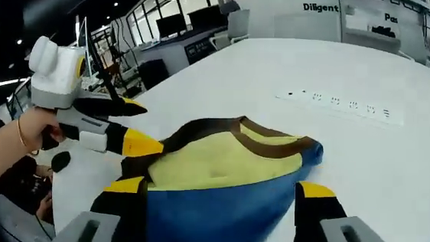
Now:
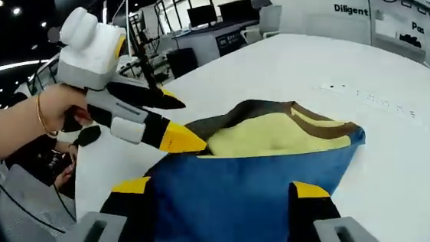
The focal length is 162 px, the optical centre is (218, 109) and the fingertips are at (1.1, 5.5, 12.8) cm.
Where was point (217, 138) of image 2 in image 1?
[159, 165]
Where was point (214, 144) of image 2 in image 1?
[155, 172]
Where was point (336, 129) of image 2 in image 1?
[288, 146]
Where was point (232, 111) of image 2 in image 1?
[175, 134]
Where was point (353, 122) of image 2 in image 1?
[308, 137]
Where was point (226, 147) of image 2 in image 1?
[166, 176]
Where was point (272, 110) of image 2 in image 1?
[219, 129]
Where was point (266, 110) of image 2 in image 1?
[213, 130]
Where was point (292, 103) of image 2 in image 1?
[242, 119]
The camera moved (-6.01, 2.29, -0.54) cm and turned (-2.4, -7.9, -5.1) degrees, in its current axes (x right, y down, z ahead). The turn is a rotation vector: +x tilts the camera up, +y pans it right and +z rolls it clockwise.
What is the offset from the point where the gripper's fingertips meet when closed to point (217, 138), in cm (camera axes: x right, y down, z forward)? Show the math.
In image 1: (159, 165)
Lens distortion: too large to triangulate
Depth by eye ≈ 24.8 cm
Right of the camera = (x - centre x) × depth / focal length = (217 - 218) × 24.8 / 162 = -0.2 cm
Down from the camera = (y - centre y) × depth / focal length = (138 - 109) × 24.8 / 162 = 4.4 cm
Offset = (right, down, depth) - fingertips = (-0.2, 4.4, 24.8) - (1.1, 5.5, 12.8) = (-1.3, -1.1, 12.0) cm
Is that point where the fingertips would close? no
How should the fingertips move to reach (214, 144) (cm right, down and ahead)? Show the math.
In image 1: (155, 172)
Lens distortion: too large to triangulate
Depth by eye ≈ 23.6 cm
Right of the camera = (x - centre x) × depth / focal length = (214 - 218) × 23.6 / 162 = -0.6 cm
Down from the camera = (y - centre y) × depth / focal length = (144 - 109) × 23.6 / 162 = 5.1 cm
Offset = (right, down, depth) - fingertips = (-0.6, 5.1, 23.6) - (1.1, 5.5, 12.8) = (-1.7, -0.4, 10.8) cm
Is that point where the fingertips would close? no
